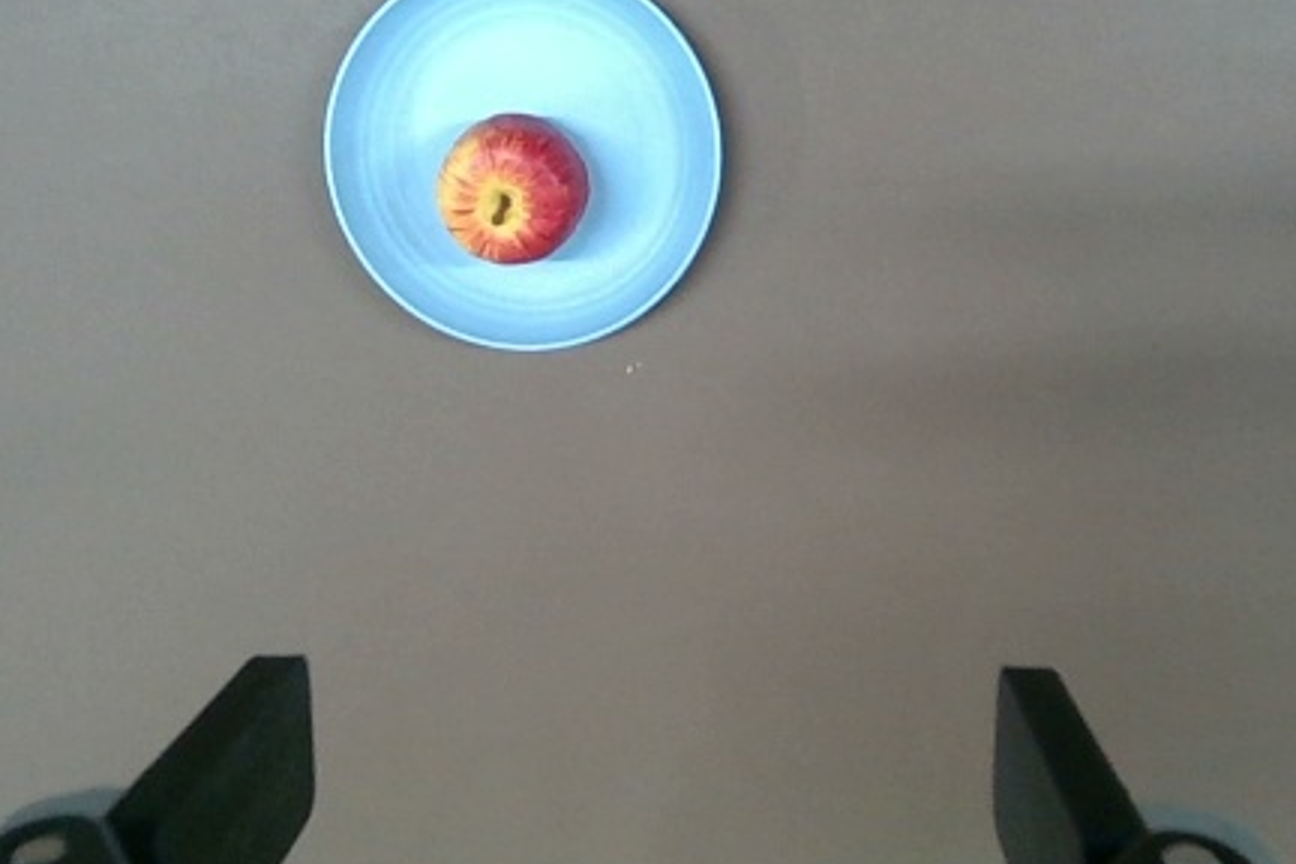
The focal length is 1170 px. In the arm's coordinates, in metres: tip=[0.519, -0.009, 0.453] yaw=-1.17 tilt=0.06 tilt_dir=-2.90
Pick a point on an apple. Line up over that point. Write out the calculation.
Apple: at (511, 190)
Going straight down, the gripper lands at: (718, 288)
Error right in the image: about -0.094 m
Error up in the image: about 0.057 m
Image right, in the arm's axes = (cos(yaw), sin(yaw)) = (cos(-1.17), sin(-1.17)) = (0.390, -0.921)
Image up, in the arm's axes = (-sin(yaw), cos(yaw)) = (0.921, 0.390)
Move = error right * image right + error up * image up = -0.094 * (0.390, -0.921) + 0.057 * (0.921, 0.390) = (0.016, 0.109) m
New position = tip + move = (0.519, -0.009) + (0.016, 0.109) = (0.535, 0.100) m
Length of the move = sqrt(0.016^2 + 0.109^2) = 0.110 m
Already lined up (within 0.02 m)? 0.110 >= 0.02, so no
